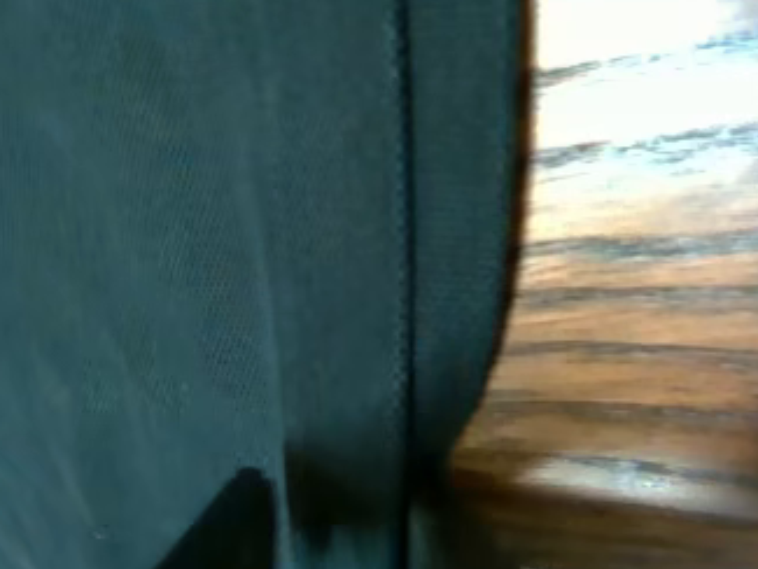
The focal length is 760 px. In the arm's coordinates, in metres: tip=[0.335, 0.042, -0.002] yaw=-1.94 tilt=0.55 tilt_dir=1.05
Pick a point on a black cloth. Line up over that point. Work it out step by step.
Black cloth: at (59, 75)
Where the gripper would land: (343, 500)
Offset right in the picture ≈ -0.052 m
Offset up in the picture ≈ 0.049 m
Picture right, in the arm's axes = (cos(yaw), sin(yaw)) = (cos(-1.94), sin(-1.94)) = (-0.361, -0.933)
Picture up, in the arm's axes = (-sin(yaw), cos(yaw)) = (0.933, -0.361)
Move = offset right × picture right + offset up × picture up = -0.052 × (-0.361, -0.933) + 0.049 × (0.933, -0.361) = (0.064, 0.031) m
New position = tip + move = (0.335, 0.042) + (0.064, 0.031) = (0.399, 0.073) m
Length of the move = √(0.064² + 0.031²) = 0.071 m
Lined up before moving (within 0.02 m)? 0.071 ≥ 0.02, so no
